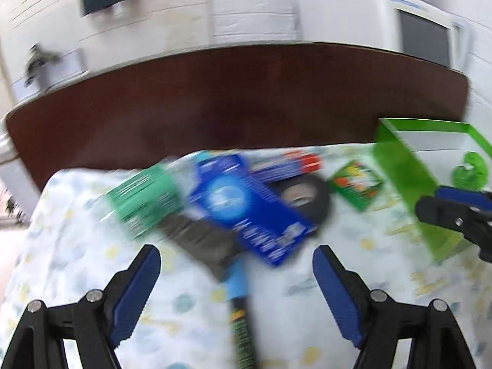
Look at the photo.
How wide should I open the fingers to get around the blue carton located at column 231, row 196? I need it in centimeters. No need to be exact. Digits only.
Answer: 5
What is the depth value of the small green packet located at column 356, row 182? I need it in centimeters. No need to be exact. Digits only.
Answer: 26
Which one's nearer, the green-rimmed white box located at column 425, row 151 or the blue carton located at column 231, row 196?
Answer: blue carton
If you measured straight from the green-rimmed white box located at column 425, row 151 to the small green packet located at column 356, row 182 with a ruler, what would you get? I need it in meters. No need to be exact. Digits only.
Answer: 0.22
